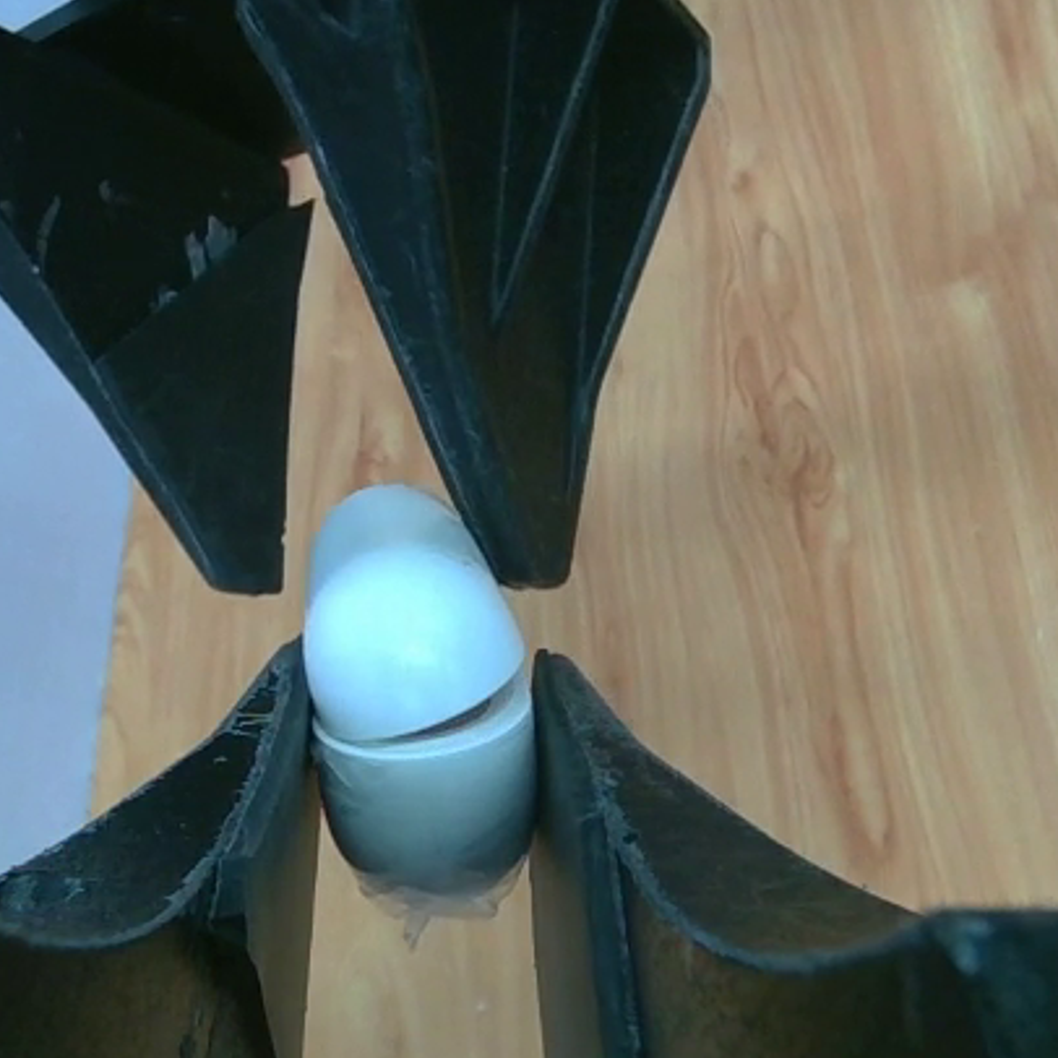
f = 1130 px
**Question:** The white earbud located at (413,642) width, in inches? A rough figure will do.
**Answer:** 1

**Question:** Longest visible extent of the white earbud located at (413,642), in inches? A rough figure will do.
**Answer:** 2

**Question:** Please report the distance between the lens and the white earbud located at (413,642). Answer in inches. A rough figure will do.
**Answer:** 5

